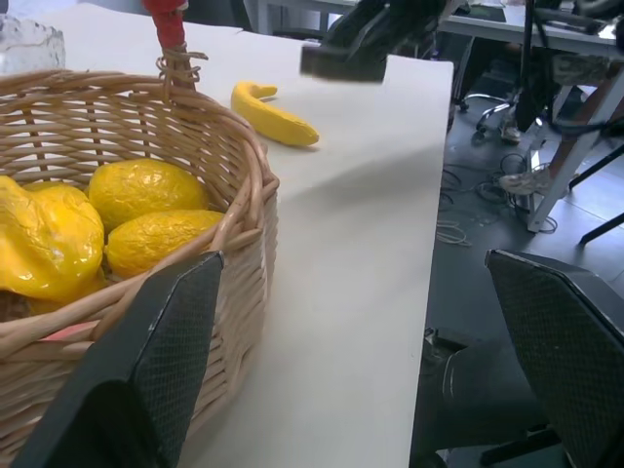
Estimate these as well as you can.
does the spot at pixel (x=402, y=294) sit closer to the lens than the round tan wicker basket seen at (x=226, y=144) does No.
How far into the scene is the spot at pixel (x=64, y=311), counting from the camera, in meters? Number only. 0.094
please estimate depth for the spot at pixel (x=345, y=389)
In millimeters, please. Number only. 210
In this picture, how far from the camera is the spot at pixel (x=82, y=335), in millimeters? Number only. 97
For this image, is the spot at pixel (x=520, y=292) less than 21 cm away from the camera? Yes.
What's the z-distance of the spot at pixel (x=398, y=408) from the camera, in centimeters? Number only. 20.5
